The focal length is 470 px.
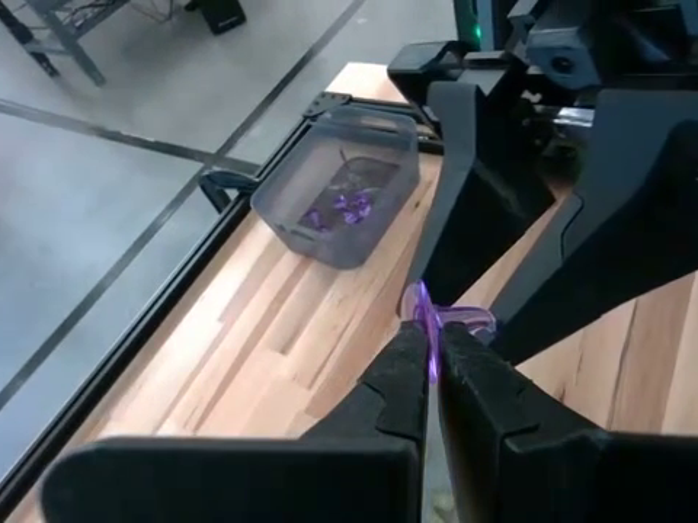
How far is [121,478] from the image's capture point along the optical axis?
0.036 meters

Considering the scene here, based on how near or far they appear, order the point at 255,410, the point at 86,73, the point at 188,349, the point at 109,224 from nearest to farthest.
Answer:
1. the point at 255,410
2. the point at 188,349
3. the point at 109,224
4. the point at 86,73

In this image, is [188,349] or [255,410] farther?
[188,349]

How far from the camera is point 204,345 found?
564mm

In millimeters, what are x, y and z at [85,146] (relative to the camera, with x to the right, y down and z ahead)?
(-1469, -647, 2763)

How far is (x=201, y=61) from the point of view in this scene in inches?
118.24

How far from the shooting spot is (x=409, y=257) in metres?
0.551

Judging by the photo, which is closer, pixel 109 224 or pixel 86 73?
pixel 109 224

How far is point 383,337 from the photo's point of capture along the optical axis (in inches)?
19.63

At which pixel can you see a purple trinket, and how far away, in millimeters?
[429, 314], 108 millimeters

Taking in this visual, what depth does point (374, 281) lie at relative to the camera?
546mm

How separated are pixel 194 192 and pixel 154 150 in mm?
503

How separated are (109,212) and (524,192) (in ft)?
8.090

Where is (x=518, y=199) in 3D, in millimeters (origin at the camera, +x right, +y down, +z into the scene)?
(59, -22, 160)

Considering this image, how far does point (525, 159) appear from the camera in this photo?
6.22 inches

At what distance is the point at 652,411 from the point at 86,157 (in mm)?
2934

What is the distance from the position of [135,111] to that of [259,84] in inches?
30.81

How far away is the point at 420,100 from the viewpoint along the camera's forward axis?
0.198 m
